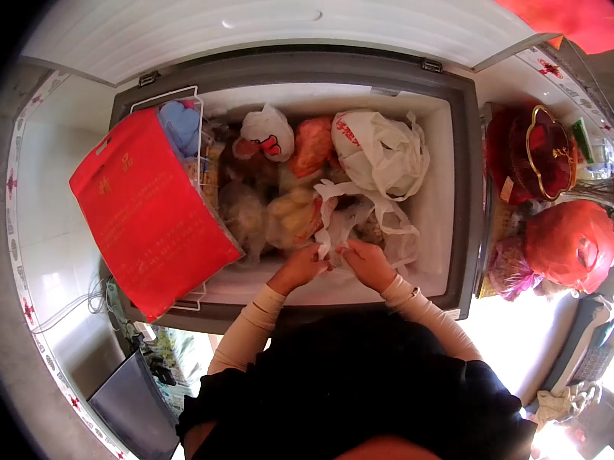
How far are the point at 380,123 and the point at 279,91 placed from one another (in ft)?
0.728

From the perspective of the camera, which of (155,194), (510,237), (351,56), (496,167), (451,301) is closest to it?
(351,56)

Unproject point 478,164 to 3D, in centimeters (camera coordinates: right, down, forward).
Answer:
(33.4, -13.5, 36.4)

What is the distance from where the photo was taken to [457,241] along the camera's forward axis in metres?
0.405

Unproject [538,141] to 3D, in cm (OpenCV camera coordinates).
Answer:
(59.9, -24.7, 35.8)

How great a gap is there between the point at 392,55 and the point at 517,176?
0.487 meters

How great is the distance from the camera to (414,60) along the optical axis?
1.095 ft

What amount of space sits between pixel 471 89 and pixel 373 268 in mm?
427

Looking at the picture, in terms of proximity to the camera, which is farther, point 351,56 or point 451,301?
point 451,301

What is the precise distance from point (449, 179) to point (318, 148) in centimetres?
30.5

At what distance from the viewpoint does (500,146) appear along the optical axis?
0.559 metres

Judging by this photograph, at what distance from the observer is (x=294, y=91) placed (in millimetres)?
423

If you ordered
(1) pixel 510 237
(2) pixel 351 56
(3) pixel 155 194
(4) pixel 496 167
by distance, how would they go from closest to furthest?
1. (2) pixel 351 56
2. (3) pixel 155 194
3. (1) pixel 510 237
4. (4) pixel 496 167

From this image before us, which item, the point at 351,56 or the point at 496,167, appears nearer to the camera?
the point at 351,56

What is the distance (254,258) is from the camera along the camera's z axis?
0.644 m

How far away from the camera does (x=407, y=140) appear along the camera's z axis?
1.478ft

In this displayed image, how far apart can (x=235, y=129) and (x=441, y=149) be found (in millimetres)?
548

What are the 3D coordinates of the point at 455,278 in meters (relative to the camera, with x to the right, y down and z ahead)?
(0.308, 0.102, 0.416)

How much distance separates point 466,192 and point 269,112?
0.452 meters

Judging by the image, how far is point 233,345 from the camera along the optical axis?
331mm

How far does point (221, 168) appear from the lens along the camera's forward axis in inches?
25.77

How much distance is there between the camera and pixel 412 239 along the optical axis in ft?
1.817
